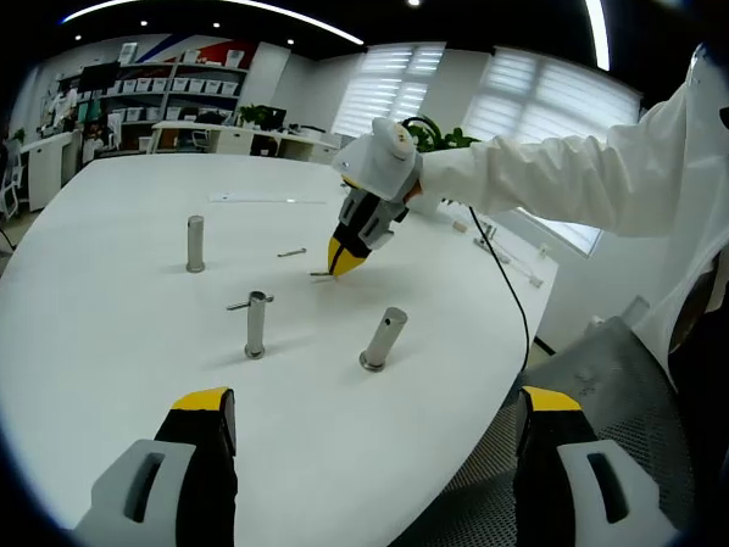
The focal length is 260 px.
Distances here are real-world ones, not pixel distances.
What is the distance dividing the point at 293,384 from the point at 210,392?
116mm

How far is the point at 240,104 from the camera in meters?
3.766

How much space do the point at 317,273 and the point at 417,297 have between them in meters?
0.154

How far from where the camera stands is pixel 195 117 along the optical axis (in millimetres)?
3335

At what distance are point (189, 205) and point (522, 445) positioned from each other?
0.555 m

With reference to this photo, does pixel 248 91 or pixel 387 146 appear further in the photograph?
pixel 248 91

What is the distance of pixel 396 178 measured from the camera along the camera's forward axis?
238 mm

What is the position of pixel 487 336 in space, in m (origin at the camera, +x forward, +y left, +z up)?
(0.353, -0.187, -0.096)

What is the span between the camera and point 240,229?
0.385m

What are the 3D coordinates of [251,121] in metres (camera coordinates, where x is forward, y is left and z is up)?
(2.655, 1.453, 1.958)

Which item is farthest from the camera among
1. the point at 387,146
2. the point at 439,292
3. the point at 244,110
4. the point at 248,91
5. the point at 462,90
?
the point at 248,91

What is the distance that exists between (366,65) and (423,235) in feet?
13.927

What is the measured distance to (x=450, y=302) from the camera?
40.6 centimetres

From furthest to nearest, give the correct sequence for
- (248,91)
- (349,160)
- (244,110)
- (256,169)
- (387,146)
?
(248,91)
(244,110)
(256,169)
(349,160)
(387,146)

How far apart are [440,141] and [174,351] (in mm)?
943

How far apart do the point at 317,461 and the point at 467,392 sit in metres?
0.176

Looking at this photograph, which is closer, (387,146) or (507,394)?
(387,146)

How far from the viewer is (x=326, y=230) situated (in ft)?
1.601

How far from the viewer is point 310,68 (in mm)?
4196

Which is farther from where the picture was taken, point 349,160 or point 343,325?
point 343,325

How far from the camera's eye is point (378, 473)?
146 millimetres

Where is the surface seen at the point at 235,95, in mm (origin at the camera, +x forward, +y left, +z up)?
(3584, 2466, 3401)

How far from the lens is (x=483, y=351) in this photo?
31.6 centimetres
